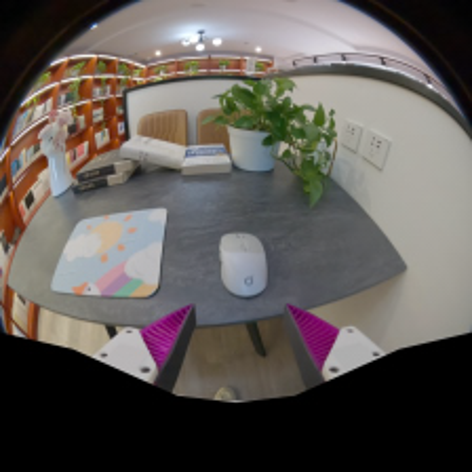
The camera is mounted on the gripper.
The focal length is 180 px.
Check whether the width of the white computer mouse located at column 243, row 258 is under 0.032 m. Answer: No.
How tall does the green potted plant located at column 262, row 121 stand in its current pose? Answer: Around 0.26 m.
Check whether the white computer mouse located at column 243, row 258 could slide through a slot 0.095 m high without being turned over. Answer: Yes.
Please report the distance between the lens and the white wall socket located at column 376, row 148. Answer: Around 0.33 m.
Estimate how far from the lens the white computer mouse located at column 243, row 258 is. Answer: Around 0.24 m.
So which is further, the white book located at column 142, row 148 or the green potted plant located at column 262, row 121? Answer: The white book.
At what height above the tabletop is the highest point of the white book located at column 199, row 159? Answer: Around 0.03 m.
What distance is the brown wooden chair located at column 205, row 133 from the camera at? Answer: Around 0.98 m.
